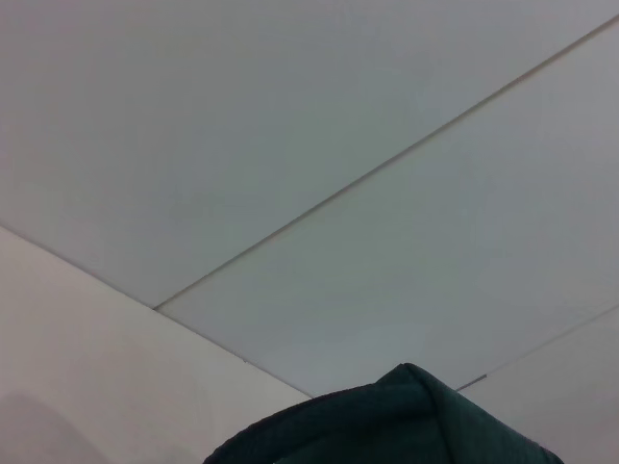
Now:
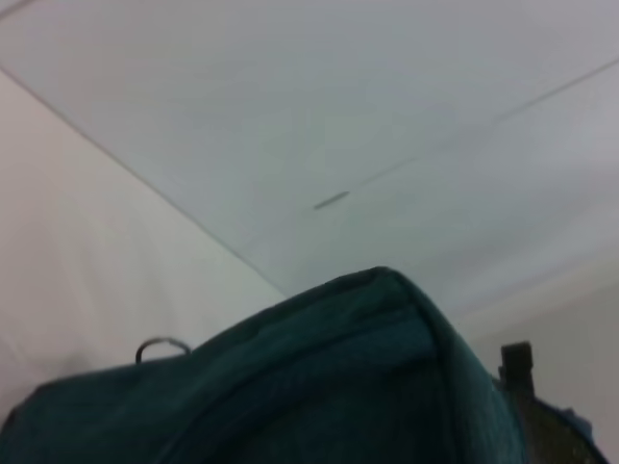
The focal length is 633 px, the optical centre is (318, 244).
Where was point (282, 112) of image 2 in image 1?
[416, 318]
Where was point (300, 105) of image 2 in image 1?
[432, 310]
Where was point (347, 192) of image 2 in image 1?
[486, 373]
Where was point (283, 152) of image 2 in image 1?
[420, 348]
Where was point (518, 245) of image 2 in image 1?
out of view
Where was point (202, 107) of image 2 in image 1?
[344, 324]
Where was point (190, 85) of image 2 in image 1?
[333, 310]
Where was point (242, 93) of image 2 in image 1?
[378, 309]
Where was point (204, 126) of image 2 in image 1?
[346, 338]
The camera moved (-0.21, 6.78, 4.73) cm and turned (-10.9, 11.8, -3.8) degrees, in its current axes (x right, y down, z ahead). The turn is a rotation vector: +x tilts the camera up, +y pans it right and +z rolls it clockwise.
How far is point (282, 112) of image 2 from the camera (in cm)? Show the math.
Same point in image 1: (416, 318)
Lens distortion: small
Without the rotation = (416, 318) rotated by (10.9, -11.8, 3.8) degrees = (283, 199)
Disparity in y = 199 - 112 = 87 px
Pixels from centre = 199 - 244 = -45 px
Depth = (focal length * move down - pixels from centre * move ahead) / disparity = (633 * 6.78 - (-45) * 4.73) / 87 = (4291.74 - (-212.85)) / 87 = 4504.59 / 87 = 51.8 cm
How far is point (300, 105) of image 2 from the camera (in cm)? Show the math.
Same point in image 1: (432, 310)
Lens distortion: small
Without the rotation = (432, 310) rotated by (10.9, -11.8, 3.8) degrees = (299, 192)
Disparity in y = 192 - 105 = 87 px
Pixels from centre = 192 - 244 = -52 px
Depth = (focal length * move down - pixels from centre * move ahead) / disparity = (633 * 6.78 - (-52) * 4.73) / 87 = (4291.74 - (-245.96)) / 87 = 4537.7 / 87 = 52.2 cm
